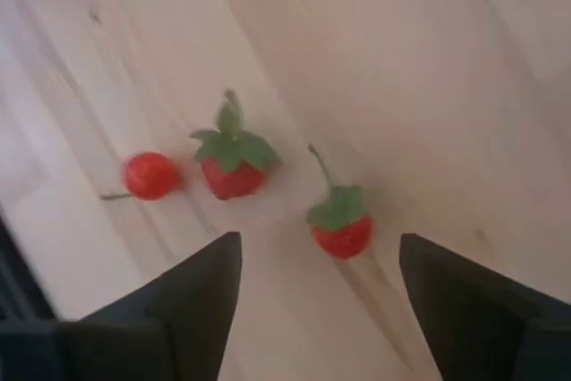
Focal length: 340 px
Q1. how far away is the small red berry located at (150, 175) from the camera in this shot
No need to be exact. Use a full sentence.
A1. Seen from the camera, the small red berry located at (150, 175) lies at a depth of 16 centimetres.

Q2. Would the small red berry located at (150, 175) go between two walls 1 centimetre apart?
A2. No

